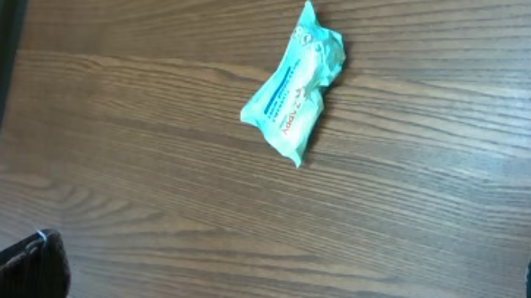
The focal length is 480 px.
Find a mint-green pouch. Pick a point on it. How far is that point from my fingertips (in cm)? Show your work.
Where the fingertips would meet: pixel (293, 256), depth ≈ 9.5 cm
Mint-green pouch: pixel (280, 110), depth ≈ 42.1 cm
Ahead = object depth - fingertip depth = 42.1 - 9.5 = 32.6 cm
Right of the fingertips ≈ -1.2 cm
Down from the fingertips ≈ -0.9 cm
Straight-line distance = √(ahead² + right² + down²) = √(32.6² + (-1.2)² + (-0.9)²) = 32.6 cm
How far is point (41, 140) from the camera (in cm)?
61.5
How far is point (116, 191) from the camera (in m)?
0.543
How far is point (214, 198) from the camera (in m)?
0.481
